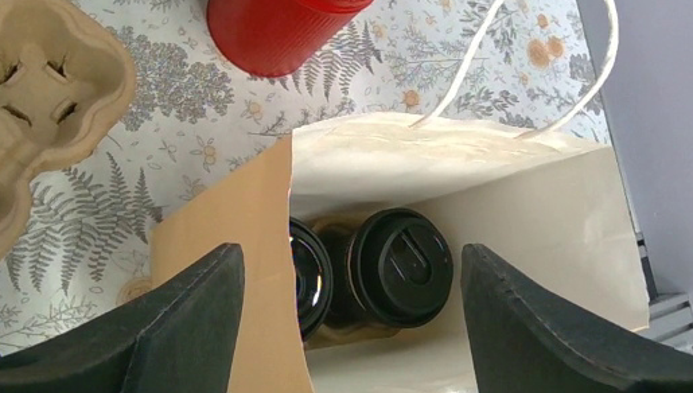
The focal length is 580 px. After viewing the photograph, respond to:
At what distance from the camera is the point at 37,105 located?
41.1cm

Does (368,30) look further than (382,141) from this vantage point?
Yes

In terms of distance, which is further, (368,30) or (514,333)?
(368,30)

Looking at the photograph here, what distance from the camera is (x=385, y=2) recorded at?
63.3 centimetres

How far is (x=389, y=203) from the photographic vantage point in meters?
0.461

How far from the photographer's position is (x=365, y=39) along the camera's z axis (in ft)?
1.992

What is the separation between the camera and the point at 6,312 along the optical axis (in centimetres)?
40.4

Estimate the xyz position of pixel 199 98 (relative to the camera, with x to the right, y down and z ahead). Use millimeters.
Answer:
(-127, -85, 503)

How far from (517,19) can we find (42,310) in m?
0.628

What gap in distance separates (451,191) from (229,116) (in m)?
0.208

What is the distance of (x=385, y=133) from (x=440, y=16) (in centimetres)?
43.6

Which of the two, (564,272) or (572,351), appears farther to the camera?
(564,272)

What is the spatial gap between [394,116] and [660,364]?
206 millimetres

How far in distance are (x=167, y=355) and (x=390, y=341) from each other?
379mm

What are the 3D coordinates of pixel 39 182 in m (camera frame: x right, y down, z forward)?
(-0.225, -0.011, 0.430)

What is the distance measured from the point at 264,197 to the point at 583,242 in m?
0.216

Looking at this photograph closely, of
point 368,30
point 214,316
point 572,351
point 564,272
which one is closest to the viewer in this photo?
point 572,351

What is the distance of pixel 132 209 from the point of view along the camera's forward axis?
0.459 metres

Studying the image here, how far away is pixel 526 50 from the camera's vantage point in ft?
2.421

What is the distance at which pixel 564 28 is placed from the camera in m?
0.787

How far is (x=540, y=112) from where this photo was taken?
2.381ft

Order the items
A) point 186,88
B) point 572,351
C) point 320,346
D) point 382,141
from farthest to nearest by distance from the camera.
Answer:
point 186,88 > point 320,346 > point 382,141 > point 572,351

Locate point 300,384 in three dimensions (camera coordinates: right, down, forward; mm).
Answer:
(-17, 73, 227)
